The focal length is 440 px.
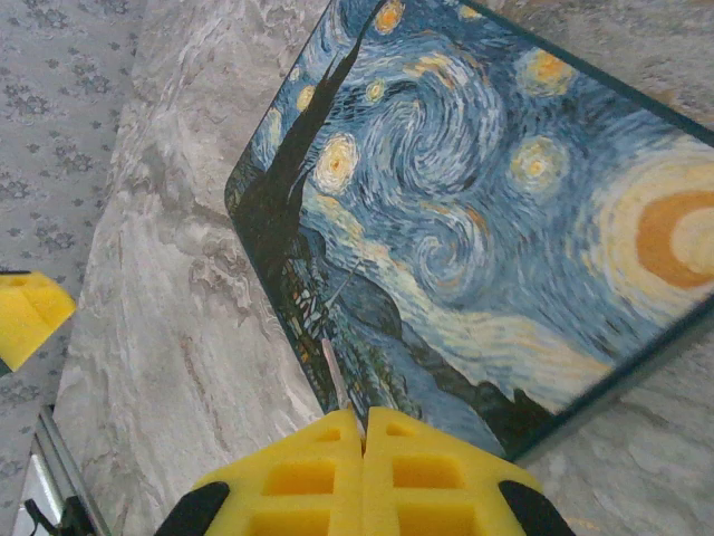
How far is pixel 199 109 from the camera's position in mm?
419

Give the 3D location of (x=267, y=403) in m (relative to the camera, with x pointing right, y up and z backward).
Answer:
(-0.061, -0.090, -0.289)

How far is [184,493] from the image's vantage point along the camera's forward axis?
34.3 centimetres

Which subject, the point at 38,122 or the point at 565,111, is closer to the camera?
the point at 565,111

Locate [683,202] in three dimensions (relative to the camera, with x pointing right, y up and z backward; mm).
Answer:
(66, 13, -88)

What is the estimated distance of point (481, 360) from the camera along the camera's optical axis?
0.375 ft

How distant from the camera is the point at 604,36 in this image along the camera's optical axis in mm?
172

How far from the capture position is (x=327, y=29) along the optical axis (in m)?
0.18

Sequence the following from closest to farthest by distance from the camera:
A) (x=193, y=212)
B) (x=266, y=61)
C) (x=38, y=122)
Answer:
(x=266, y=61) → (x=193, y=212) → (x=38, y=122)

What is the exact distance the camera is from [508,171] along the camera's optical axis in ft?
0.38

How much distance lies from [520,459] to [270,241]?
0.12 m

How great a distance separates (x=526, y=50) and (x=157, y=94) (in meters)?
0.49

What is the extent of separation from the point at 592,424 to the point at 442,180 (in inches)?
4.22

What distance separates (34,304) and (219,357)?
13.2 cm

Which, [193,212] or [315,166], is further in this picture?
[193,212]

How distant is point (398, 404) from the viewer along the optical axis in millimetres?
129

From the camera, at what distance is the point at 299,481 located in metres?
0.07

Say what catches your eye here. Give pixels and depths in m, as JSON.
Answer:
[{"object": "thin silver key", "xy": [335, 374], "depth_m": 0.146}]
